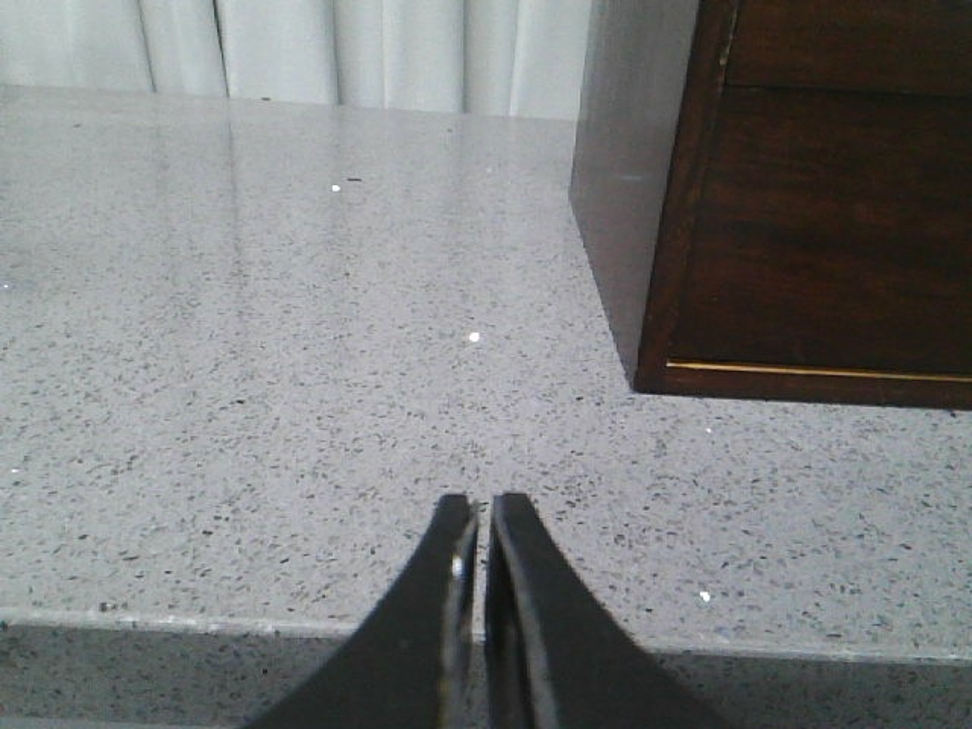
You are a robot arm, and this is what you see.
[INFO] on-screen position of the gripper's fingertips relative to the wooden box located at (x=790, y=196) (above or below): Below
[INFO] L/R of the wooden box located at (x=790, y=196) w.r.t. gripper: Right
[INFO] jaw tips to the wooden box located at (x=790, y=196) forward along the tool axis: 16 cm
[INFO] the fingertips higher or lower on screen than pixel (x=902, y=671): Higher
